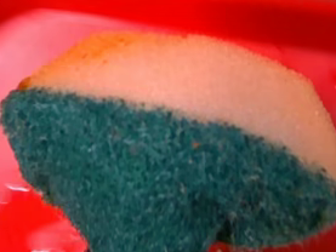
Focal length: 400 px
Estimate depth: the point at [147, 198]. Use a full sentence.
The point at [147, 198] appears at a camera distance of 67 mm.
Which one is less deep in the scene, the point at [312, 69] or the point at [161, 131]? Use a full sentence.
When the point at [312, 69] and the point at [161, 131] are compared by distance to the camera, the closer is the point at [161, 131].
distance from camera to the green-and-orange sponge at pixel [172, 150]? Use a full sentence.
Measured from the camera, the green-and-orange sponge at pixel [172, 150] is 67 mm away.
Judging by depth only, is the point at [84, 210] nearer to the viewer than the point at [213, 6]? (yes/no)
Yes
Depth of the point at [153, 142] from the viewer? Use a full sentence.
The point at [153, 142] appears at a camera distance of 67 mm.
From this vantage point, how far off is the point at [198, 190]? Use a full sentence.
The depth of the point at [198, 190] is 69 mm.
